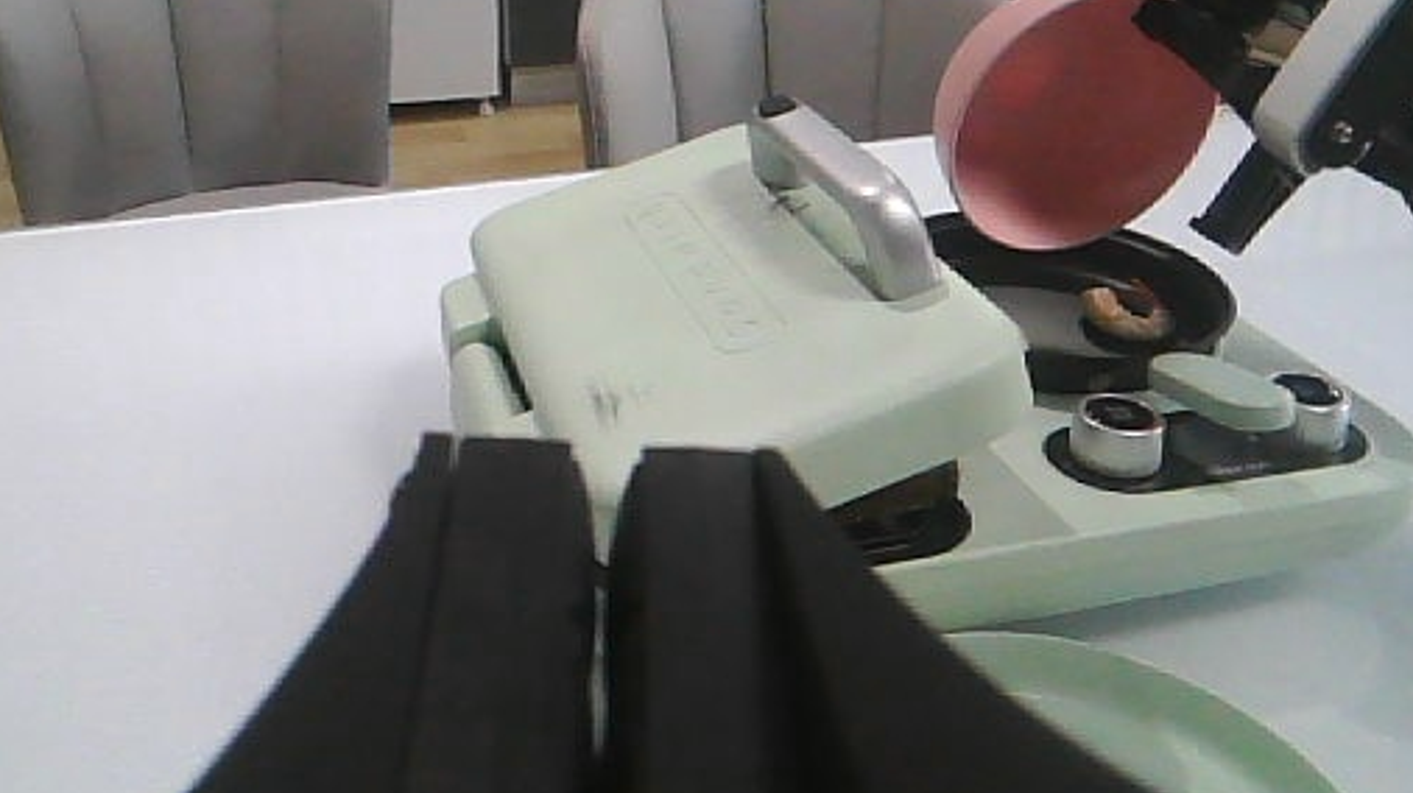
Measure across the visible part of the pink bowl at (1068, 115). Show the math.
True size: about 11.9 cm
Opposite edges: (1001, 6), (1128, 219)
Size in pixels = sqrt((1128 - 1001)^2 + (219 - 6)^2) = 248 px
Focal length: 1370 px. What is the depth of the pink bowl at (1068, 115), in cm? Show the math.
Depth = focal length * true size / size in pixels = 1370 * 11.9 / 248 = 65.7 cm
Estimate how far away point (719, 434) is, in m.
0.458
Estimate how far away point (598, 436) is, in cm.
47.5
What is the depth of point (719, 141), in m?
0.659
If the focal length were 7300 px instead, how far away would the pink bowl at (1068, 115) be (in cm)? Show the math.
Depth = focal length * true size / size in pixels = 7300 * 11.9 / 248 = 350.3 cm
